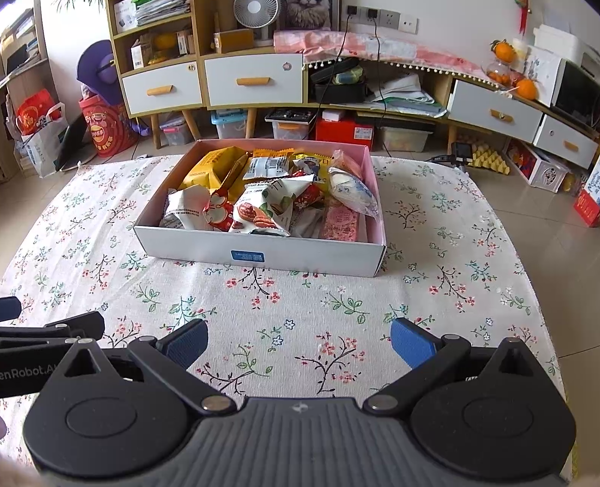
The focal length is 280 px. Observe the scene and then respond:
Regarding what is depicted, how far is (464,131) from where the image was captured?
3.450 ft

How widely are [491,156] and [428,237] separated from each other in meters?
1.20

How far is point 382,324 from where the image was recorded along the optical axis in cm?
23.6

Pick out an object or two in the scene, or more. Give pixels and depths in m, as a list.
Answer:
- yellow packet [211,170]: 0.319 m
- white cardboard box [187,248]: 0.268 m
- white pecan packet [263,211]: 0.237 m
- pink bar [341,222]: 0.286 m

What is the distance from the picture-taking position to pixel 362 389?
0.20 m

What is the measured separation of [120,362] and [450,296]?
280mm

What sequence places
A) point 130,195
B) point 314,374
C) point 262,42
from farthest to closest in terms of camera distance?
point 262,42
point 130,195
point 314,374

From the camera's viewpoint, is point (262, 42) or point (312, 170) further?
point (262, 42)

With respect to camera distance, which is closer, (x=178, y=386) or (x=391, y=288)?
(x=178, y=386)

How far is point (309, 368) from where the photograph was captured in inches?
8.26

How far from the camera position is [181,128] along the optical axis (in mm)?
1097

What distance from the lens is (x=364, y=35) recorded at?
2.723ft

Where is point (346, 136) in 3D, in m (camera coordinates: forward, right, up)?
(1.059, 0.183, 0.426)

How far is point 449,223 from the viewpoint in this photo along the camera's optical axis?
1.092 feet

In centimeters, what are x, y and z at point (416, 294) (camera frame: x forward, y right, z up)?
(25.8, 11.5, -5.0)

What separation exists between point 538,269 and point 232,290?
3.203 ft

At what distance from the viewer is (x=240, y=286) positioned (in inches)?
10.37

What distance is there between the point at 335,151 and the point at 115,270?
323 millimetres
